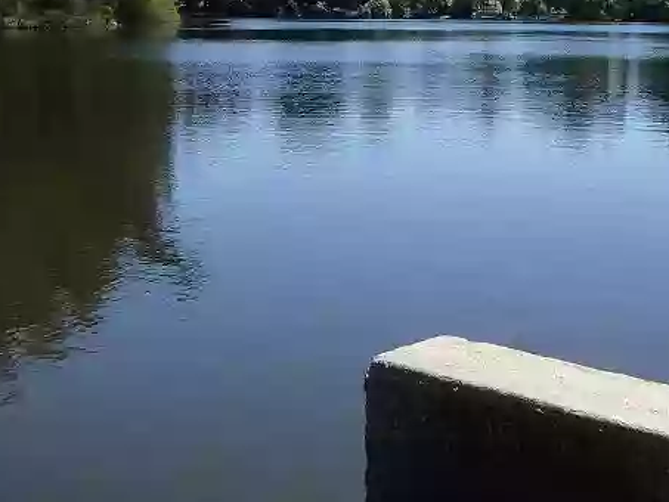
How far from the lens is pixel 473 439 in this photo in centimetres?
471

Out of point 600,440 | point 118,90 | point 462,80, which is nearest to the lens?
point 600,440

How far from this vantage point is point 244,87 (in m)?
31.3

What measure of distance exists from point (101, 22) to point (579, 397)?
72.1 meters

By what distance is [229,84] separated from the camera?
3224 cm

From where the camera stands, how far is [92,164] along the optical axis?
1714 centimetres

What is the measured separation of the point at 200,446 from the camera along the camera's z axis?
682 cm

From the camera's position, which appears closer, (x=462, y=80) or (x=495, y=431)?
(x=495, y=431)

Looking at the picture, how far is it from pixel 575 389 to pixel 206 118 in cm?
1942

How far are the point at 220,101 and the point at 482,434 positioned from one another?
76.0 feet

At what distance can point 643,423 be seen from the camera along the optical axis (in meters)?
4.25

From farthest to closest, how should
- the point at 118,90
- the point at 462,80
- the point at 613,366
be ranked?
the point at 462,80, the point at 118,90, the point at 613,366

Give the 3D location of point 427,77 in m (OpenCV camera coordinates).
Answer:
(2.73, -5.10, 37.04)

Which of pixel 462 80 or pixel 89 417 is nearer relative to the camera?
pixel 89 417

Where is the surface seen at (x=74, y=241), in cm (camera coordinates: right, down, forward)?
(-241, -10, 1206)

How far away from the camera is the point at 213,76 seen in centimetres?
3564

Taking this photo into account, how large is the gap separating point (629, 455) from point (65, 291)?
22.0ft

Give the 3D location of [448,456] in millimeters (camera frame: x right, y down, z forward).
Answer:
(430, 772, 4819)

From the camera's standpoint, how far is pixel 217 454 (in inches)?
264

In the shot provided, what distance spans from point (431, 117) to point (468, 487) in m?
20.0

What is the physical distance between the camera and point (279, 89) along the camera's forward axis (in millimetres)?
31206

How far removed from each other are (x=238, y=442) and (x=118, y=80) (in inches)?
1076

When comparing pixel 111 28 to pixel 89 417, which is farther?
pixel 111 28
